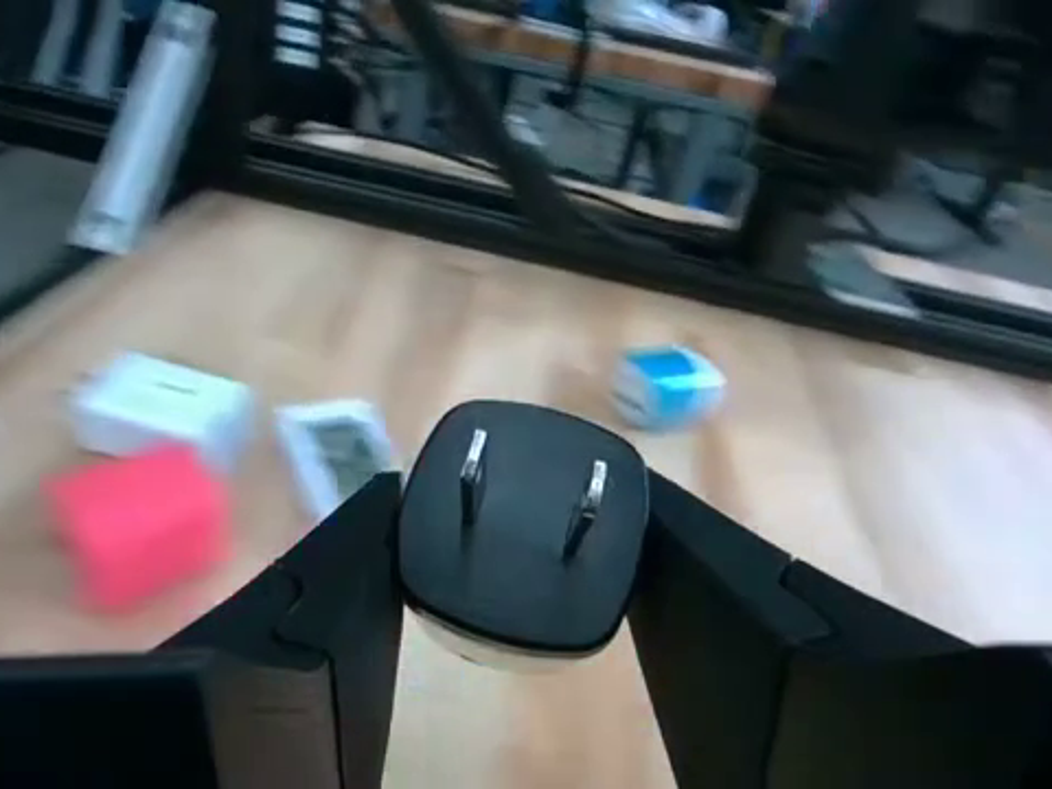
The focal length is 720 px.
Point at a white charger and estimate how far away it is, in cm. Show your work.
Pixel: (150, 402)
Edge pixels: (74, 397), (250, 421)
Apparent size = √((250 - 74)² + (421 - 397)²) = 178 px
Physical size ≈ 5.9 cm
Depth = focal length · physical size / apparent size = 720 · 5.9 / 178 = 23.9 cm
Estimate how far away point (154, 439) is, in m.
0.24
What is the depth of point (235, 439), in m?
0.26
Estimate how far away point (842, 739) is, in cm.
5.2
